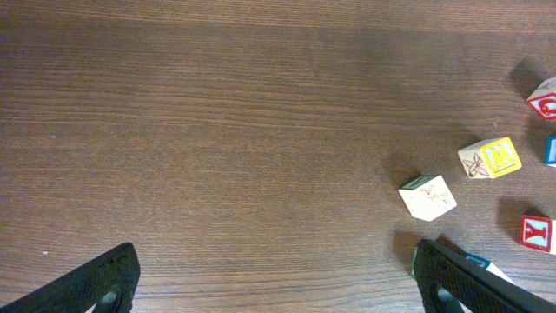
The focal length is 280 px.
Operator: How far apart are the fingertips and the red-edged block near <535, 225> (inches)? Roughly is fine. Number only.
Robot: 12
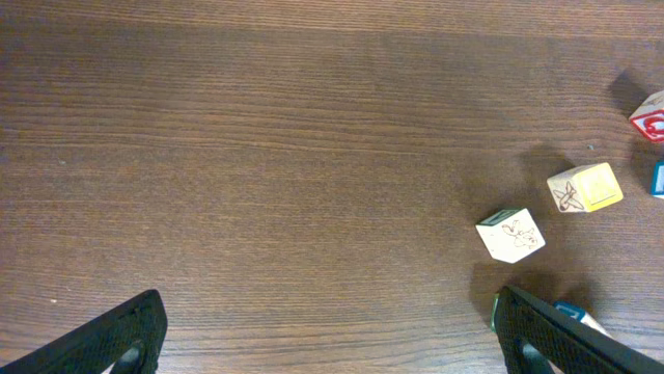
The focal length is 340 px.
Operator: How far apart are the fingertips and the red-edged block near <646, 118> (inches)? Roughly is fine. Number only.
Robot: 13
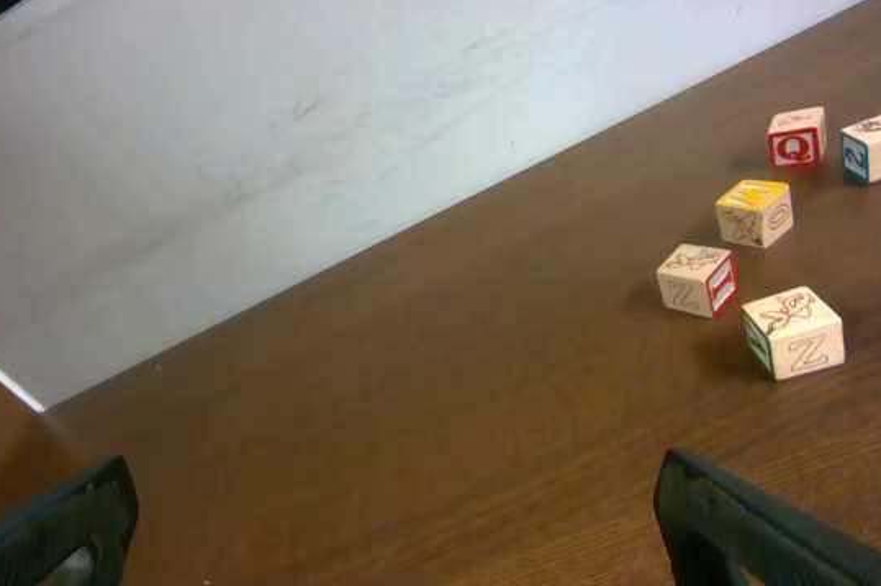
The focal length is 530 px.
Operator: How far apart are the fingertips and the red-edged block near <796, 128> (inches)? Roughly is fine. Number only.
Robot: 17
